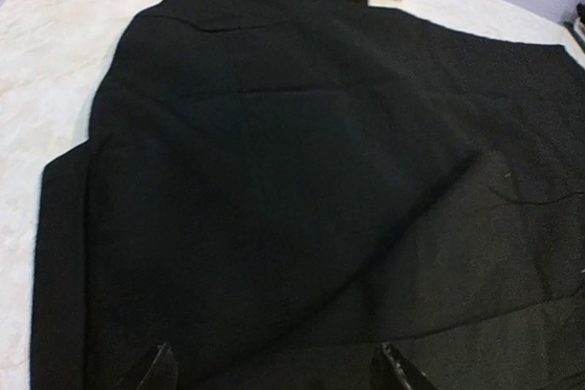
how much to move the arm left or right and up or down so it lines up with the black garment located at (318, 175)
Right by 26mm, then up by 1mm.
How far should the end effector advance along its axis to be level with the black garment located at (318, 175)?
130mm.
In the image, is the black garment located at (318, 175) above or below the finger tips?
Above.
